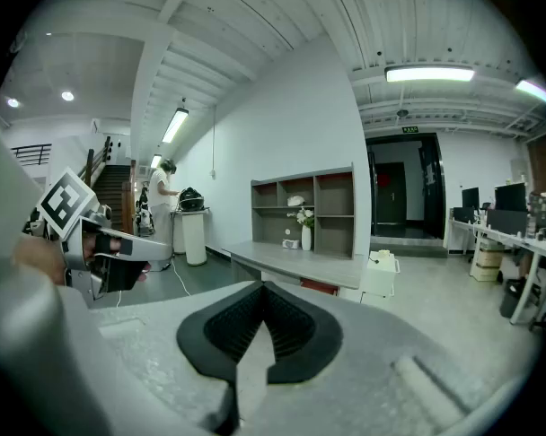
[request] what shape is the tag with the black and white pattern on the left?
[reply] square, tilted like a diamond
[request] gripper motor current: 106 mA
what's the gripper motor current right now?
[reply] 106 mA
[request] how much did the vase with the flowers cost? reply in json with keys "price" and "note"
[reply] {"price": null, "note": "can't tell the price from a photo"}
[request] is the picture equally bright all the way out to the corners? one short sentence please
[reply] no, the corners fade to black.
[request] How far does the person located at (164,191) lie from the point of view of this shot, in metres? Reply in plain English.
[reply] That's 1.65 metres.
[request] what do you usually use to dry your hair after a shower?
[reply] a towel or a hair dryer
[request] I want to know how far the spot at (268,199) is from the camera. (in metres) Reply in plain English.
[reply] About 1.26 metres from the camera.
